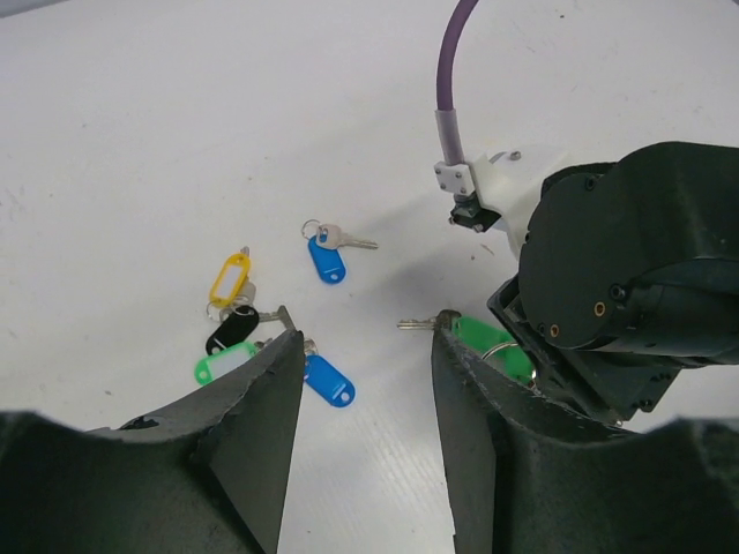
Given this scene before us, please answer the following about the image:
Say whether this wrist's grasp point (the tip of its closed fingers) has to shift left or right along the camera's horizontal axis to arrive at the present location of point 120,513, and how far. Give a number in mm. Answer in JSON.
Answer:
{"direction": "left", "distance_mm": 26}

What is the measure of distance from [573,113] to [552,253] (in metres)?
0.385

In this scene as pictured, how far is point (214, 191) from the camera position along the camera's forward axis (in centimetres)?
40.4

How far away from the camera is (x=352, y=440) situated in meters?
0.328

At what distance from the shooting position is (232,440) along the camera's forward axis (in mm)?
73

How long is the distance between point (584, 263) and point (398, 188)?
29.0 centimetres

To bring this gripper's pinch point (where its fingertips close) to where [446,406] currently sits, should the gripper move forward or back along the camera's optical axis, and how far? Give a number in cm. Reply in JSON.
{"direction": "back", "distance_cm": 3.1}

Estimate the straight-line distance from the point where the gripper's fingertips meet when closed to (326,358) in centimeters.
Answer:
20.8

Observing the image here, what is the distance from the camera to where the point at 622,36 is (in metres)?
0.523

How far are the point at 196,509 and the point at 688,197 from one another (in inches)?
5.14

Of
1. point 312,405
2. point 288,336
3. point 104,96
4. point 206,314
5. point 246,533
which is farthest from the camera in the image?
point 104,96

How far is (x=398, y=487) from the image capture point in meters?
0.317

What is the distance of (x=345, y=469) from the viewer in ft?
1.048

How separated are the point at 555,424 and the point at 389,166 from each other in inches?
14.88

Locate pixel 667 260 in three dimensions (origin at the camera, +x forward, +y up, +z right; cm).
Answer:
(11.5, 0.5, 7.6)

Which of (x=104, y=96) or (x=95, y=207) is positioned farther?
(x=104, y=96)

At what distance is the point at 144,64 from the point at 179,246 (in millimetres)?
220

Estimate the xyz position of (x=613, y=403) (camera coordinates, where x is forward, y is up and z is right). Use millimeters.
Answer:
(205, -56, 111)

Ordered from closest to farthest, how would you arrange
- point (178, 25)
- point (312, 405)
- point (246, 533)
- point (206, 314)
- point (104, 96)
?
point (246, 533) < point (312, 405) < point (206, 314) < point (104, 96) < point (178, 25)

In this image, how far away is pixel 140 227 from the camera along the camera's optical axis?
0.384 metres

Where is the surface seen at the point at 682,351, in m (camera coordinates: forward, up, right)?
(0.147, -0.023, 0.103)

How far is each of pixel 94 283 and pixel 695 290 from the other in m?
0.393

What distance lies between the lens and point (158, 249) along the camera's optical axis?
0.377 meters

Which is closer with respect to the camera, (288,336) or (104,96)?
(288,336)

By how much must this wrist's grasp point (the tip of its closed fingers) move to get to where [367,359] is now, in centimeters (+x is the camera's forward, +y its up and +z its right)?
(20.3, -4.2, -0.2)

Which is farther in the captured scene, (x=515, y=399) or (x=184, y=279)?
(x=184, y=279)

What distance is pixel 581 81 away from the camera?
488 millimetres
